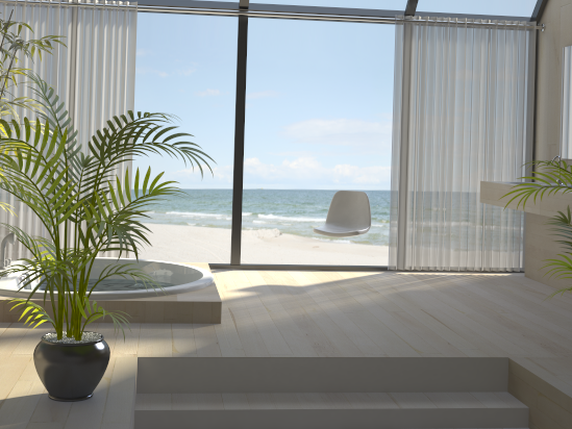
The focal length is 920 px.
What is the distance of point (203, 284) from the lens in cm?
575

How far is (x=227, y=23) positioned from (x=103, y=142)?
1414 cm

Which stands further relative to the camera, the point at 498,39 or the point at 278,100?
the point at 278,100

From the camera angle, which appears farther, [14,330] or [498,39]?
[498,39]

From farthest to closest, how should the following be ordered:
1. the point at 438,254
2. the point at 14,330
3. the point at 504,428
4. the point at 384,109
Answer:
the point at 384,109 → the point at 438,254 → the point at 14,330 → the point at 504,428

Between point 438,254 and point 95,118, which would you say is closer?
point 95,118

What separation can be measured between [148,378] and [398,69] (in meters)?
3.88

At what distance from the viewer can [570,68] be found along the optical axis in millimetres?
7005

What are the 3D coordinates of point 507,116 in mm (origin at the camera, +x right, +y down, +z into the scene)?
(1832, -814, 7579)

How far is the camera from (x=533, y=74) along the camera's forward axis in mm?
7552

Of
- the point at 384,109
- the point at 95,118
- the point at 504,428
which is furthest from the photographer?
the point at 384,109

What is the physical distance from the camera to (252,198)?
17.8 m

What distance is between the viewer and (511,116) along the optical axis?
25.0 ft

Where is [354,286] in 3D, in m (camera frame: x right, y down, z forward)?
(0.50, 0.52, 6.81)

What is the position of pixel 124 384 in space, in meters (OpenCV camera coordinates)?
(-0.68, 0.71, 3.96)

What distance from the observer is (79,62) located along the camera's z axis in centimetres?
714

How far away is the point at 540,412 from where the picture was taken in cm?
431

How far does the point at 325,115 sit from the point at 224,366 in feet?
44.3

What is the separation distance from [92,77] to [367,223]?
7.92 feet

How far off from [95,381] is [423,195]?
4375 millimetres

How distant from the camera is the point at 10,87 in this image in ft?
23.2

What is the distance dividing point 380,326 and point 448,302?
104cm

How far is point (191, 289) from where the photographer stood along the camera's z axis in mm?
5613
